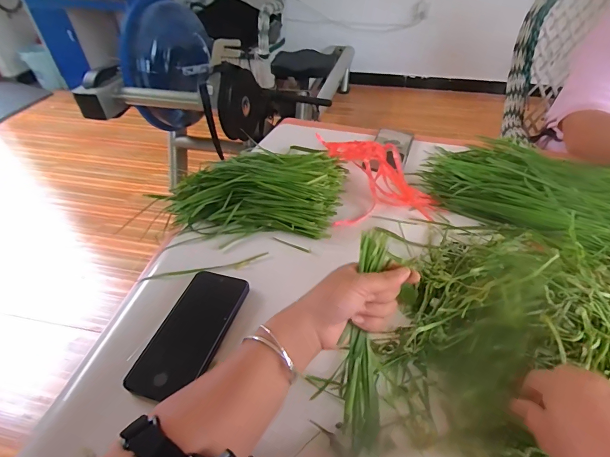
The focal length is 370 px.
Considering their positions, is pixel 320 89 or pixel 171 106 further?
pixel 320 89

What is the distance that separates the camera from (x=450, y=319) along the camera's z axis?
0.40 meters

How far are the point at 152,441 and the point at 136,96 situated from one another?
1.28m

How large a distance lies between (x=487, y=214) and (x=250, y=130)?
0.99m

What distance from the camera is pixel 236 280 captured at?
49.4 cm

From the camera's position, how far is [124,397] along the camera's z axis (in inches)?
15.72

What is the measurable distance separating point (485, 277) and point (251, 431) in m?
0.29

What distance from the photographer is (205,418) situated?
30.0 cm

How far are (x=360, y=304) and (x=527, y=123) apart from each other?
1216 millimetres

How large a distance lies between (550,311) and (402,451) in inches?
8.30

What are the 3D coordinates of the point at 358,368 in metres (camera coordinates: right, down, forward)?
(0.053, 0.137, 0.353)

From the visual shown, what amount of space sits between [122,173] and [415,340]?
5.688 ft

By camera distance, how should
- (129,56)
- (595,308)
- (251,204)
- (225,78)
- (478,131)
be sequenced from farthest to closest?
(478,131)
(129,56)
(225,78)
(251,204)
(595,308)

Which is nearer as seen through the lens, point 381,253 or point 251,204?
point 381,253

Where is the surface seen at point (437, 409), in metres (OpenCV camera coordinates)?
(0.138, 0.188, 0.369)

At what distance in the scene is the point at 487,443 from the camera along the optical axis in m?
0.34

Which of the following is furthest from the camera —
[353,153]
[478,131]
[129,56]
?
[478,131]

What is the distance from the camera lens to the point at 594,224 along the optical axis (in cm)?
47.9

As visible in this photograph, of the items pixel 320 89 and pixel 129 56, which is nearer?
pixel 129 56

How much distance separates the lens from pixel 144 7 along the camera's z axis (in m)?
1.31

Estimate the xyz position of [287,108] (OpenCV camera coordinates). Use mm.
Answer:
(-84, -614, 1879)

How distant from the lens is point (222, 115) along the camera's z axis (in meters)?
1.23

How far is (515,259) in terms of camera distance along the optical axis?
0.43 metres
